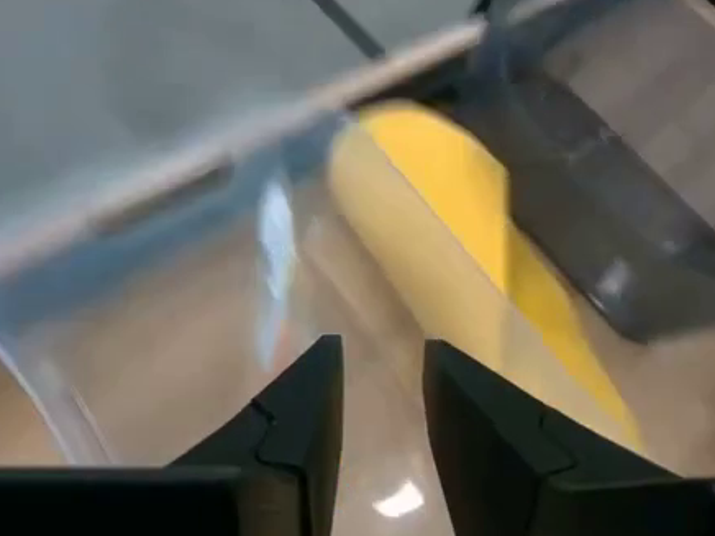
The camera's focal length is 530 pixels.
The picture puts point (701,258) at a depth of 25 centimeters.
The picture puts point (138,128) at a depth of 120 centimeters.
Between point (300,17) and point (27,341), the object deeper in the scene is point (300,17).
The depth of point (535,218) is 30 centimeters.
